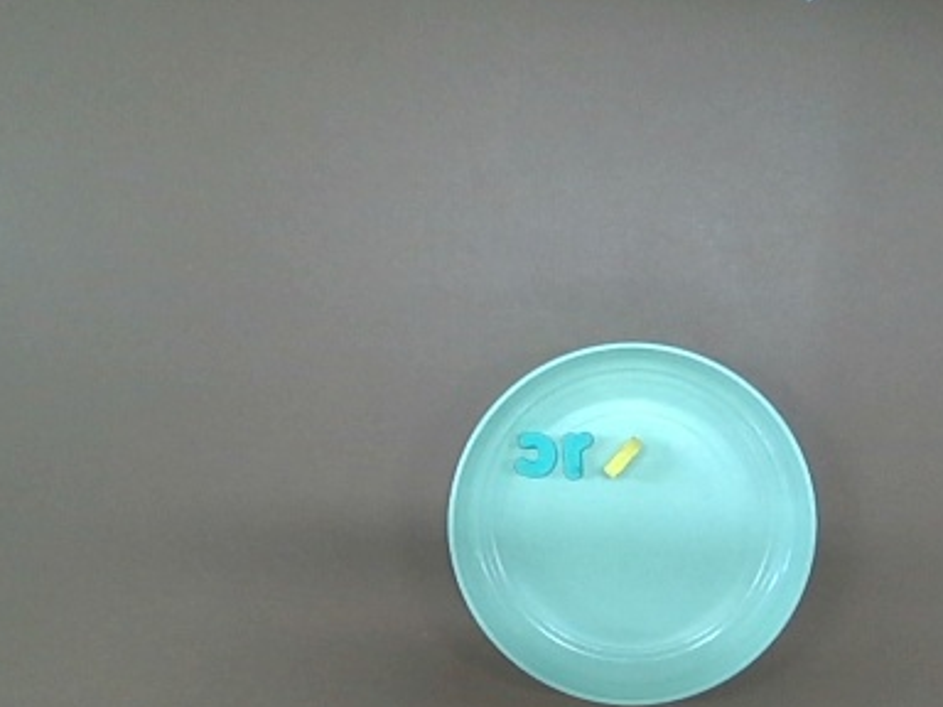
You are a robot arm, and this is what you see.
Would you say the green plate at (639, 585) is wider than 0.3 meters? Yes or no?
No.
